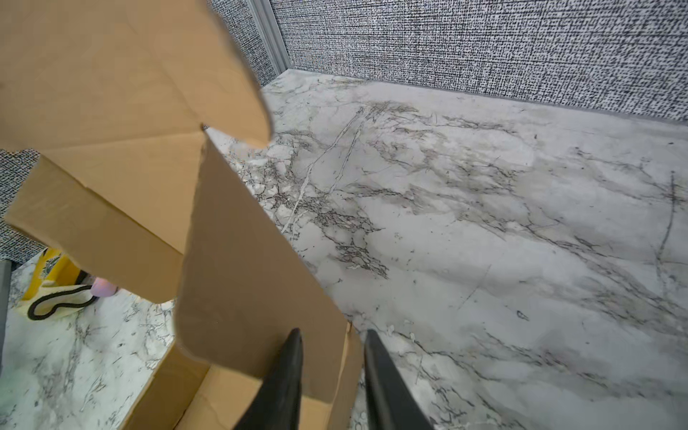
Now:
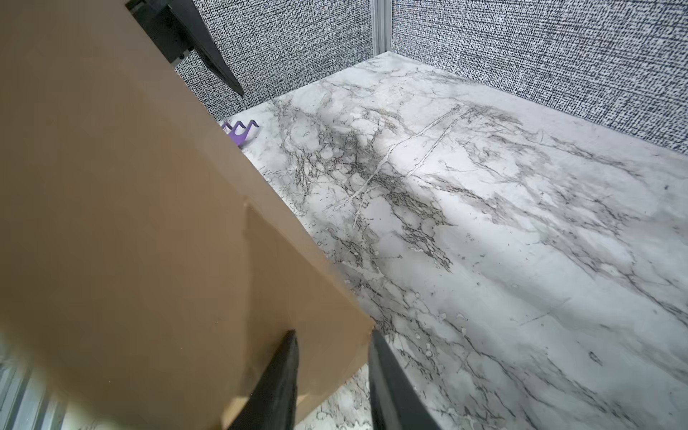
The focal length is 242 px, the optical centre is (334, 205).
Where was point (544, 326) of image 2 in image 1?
[477, 302]
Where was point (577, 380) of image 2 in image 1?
[513, 343]
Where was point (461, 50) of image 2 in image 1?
[352, 54]
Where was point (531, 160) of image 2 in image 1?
[433, 143]
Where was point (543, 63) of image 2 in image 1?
[420, 52]
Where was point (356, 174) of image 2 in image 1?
[281, 206]
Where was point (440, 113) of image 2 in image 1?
[347, 119]
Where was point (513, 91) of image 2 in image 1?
[405, 81]
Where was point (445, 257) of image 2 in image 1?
[381, 265]
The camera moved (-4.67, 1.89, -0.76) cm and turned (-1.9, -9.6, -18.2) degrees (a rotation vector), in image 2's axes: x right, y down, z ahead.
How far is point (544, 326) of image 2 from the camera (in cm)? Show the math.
In image 1: (477, 302)
Lens distortion: small, but non-square pixels can throw off triangulation
Estimated depth ≈ 20.2 cm
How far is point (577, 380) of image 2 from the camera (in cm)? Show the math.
In image 1: (513, 343)
Lens distortion: small, but non-square pixels can throw off triangulation
Estimated depth ≈ 17.7 cm
